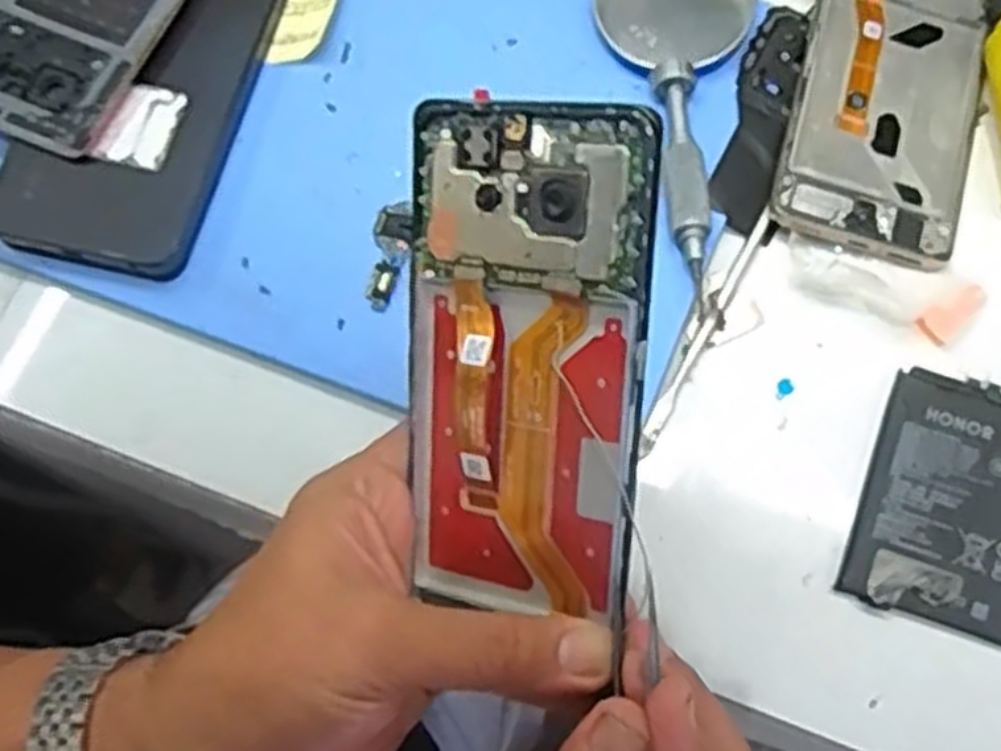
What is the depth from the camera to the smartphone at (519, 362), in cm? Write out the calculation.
Edges: (536, 103), (526, 611)
True size parallel to the image plane ≈ 14.2 cm
Apparent size = √((536 - 526)² + (611 - 103)²) = 508 px
Focal length ≈ 1000 px
Distance from the camera = focal length · true size / apparent size = 1000 · 14.2 / 508 = 28.0 cm
